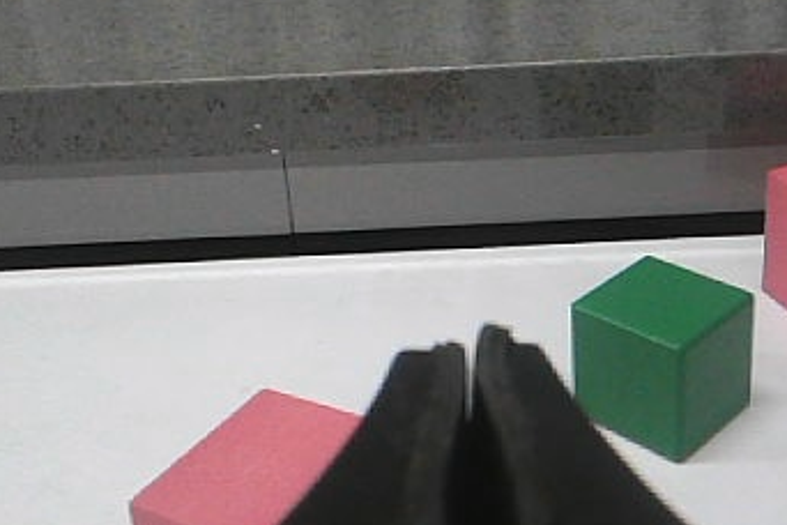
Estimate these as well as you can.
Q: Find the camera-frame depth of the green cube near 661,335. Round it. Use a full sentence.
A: The camera sees the green cube near 661,335 at a depth of 0.39 m.
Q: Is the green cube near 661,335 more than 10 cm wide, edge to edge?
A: no
